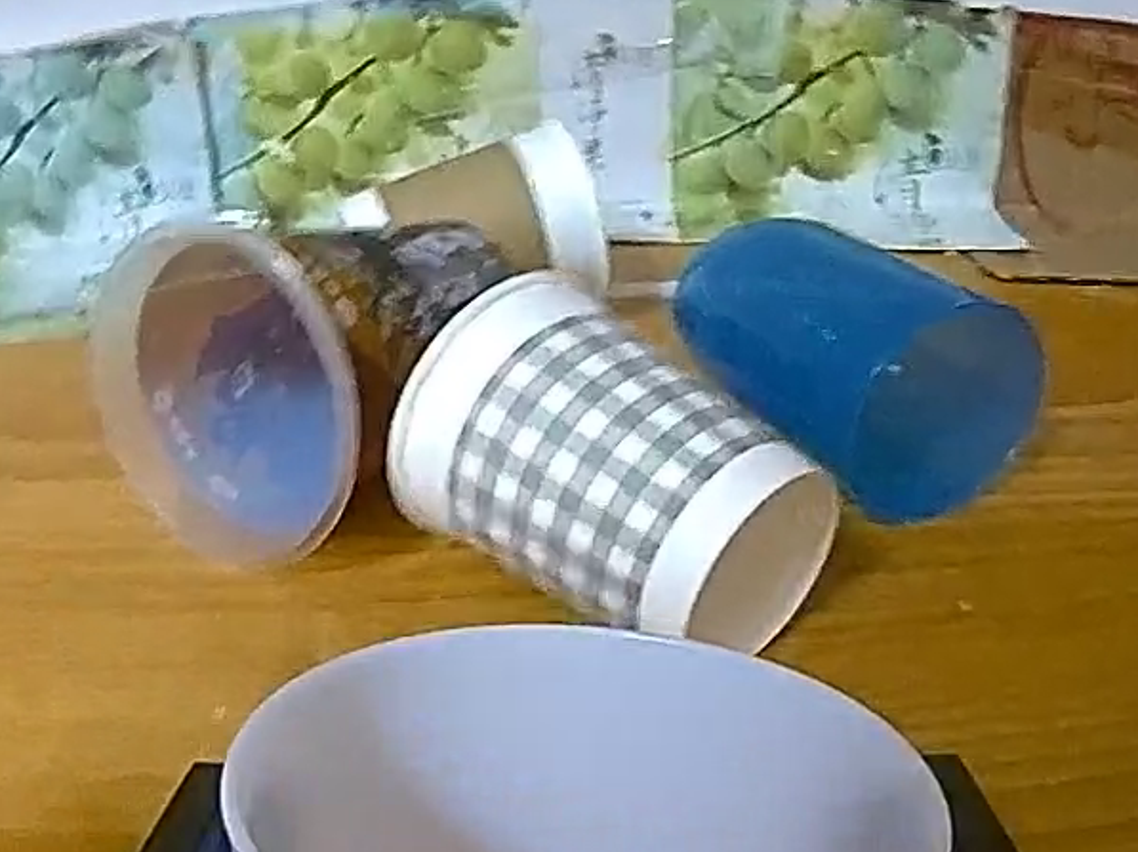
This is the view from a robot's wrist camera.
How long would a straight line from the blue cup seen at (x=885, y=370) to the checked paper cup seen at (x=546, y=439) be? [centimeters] About 9.1 cm
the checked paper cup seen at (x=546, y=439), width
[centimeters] About 5.7 cm
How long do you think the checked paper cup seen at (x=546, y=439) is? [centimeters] About 10.2 cm
